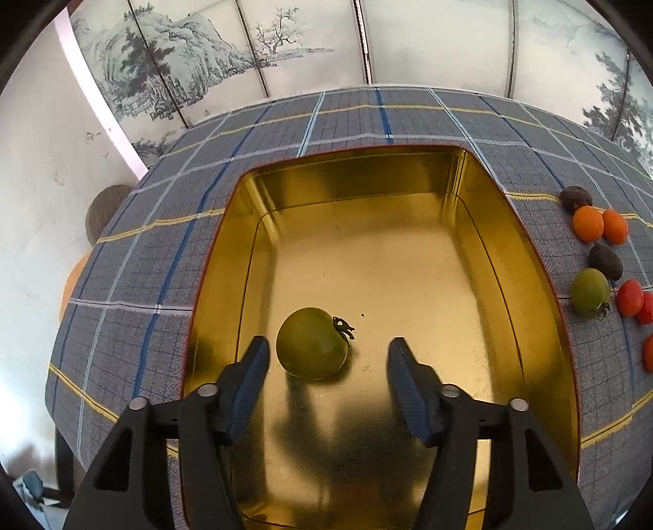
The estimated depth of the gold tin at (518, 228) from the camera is 107 millimetres.
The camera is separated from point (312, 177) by 180 millimetres.
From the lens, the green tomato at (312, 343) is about 113 millimetres away.
